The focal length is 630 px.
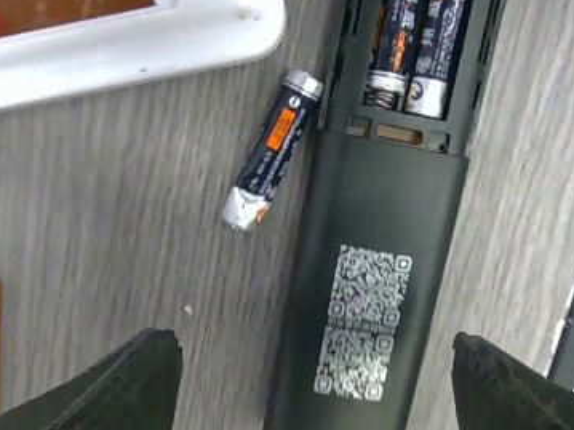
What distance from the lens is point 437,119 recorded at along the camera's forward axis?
5.99 inches

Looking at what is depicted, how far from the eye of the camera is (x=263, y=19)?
143mm

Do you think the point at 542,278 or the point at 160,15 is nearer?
the point at 160,15

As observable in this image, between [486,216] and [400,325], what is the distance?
3.9 centimetres

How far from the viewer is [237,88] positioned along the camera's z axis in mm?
165

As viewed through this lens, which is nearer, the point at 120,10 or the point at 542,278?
the point at 120,10

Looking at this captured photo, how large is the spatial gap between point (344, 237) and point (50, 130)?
0.264 feet

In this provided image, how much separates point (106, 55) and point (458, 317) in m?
0.114

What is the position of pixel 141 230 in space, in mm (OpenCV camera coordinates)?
(-39, 5, 172)

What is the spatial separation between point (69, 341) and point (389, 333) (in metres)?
0.089

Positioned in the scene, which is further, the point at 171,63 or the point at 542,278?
the point at 542,278

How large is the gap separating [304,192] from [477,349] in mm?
66

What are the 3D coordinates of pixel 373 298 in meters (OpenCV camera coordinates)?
(0.022, 0.022, 0.160)

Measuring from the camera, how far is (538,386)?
9.9 cm

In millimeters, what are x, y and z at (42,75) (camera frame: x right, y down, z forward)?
(-56, -32, 151)

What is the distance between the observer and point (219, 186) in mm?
170

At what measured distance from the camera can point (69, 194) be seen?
0.170 m

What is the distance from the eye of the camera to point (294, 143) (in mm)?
160

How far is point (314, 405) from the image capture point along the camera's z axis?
166 millimetres

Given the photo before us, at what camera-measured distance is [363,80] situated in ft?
0.487

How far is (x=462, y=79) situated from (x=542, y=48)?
0.028 m
